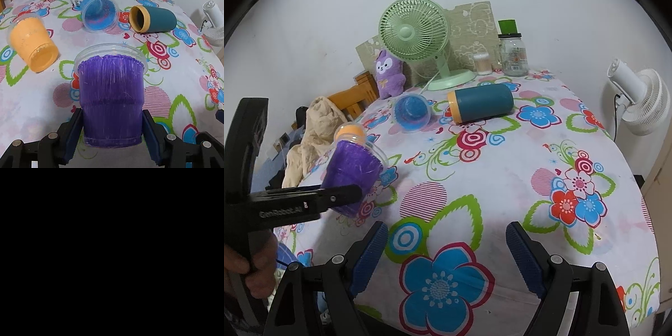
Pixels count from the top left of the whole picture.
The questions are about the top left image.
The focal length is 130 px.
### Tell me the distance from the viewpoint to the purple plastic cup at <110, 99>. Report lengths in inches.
Maybe 3.7 inches.

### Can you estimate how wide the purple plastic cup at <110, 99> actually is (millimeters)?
Looks like 55 millimeters.

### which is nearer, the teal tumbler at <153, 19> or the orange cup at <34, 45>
The orange cup is closest.

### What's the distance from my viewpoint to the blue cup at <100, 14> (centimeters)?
About 28.1 centimeters.

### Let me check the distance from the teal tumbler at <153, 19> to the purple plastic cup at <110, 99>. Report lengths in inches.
They're about 8.6 inches apart.

